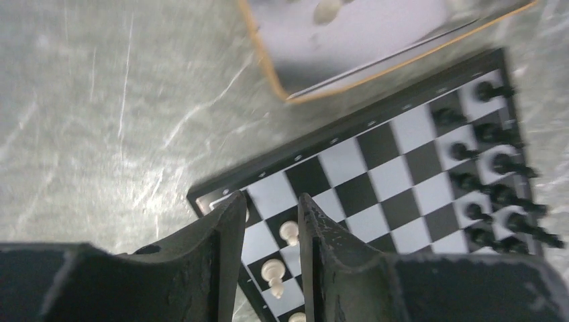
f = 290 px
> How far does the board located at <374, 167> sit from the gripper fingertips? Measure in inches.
4.9 inches
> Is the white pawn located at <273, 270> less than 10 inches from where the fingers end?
yep
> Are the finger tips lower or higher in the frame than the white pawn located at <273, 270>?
higher
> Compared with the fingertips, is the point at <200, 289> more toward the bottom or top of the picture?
bottom
